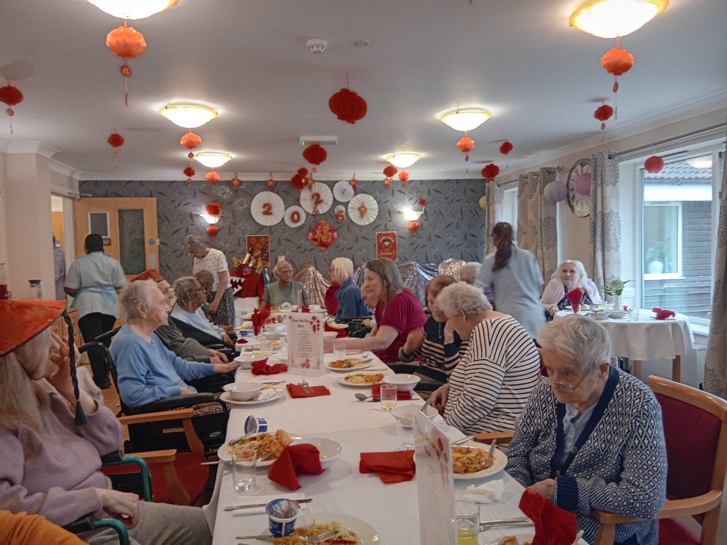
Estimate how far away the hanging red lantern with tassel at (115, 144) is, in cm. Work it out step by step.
Opposite edges: (109, 136), (117, 167)
True size ≈ 28.7 cm
Size in the image = √((117 - 109)² + (167 - 136)²) = 32 px
Focal length ≈ 540 px
Distance from the camera = focal length × true size / size in the image = 540 × 28.7 / 32 = 484.3 cm
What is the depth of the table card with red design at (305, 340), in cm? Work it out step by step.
Opposite edges: (305, 312), (306, 375)
True size ≈ 32.8 cm
Size in the image = √((306 - 305)² + (375 - 312)²) = 63 px
Distance from the camera = focal length × true size / size in the image = 540 × 32.8 / 63 = 281.1 cm
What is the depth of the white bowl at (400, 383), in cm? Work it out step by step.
Opposite edges: (382, 379), (420, 380)
True size ≈ 16.6 cm
Size in the image = √((420 - 382)² + (380 - 379)²) = 38 px
Distance from the camera = focal length × true size / size in the image = 540 × 16.6 / 38 = 235.9 cm
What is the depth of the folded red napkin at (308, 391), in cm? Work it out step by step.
Opposite edges: (287, 390), (330, 393)
True size ≈ 19.5 cm
Size in the image = √((330 - 287)² + (393 - 390)²) = 43 px
Distance from the camera = focal length × true size / size in the image = 540 × 19.5 / 43 = 244.9 cm
